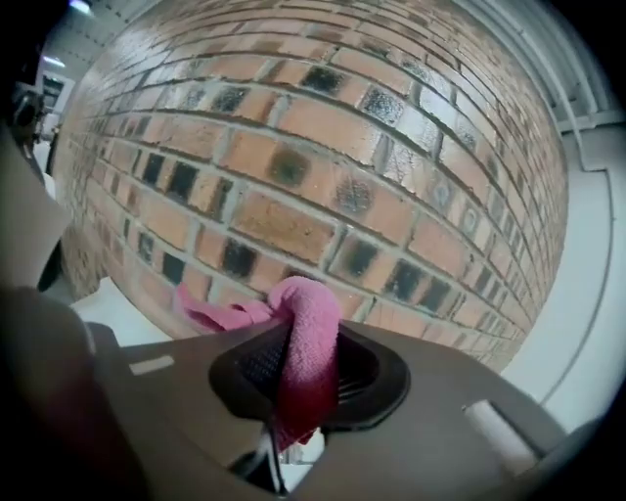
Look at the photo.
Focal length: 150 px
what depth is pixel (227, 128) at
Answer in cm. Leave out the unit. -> 12.9
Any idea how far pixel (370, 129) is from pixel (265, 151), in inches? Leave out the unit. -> 4.5
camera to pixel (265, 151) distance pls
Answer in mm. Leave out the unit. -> 136
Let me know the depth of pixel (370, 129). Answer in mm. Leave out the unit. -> 129
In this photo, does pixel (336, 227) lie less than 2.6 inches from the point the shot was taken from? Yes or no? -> No
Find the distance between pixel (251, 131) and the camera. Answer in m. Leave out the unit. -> 0.130
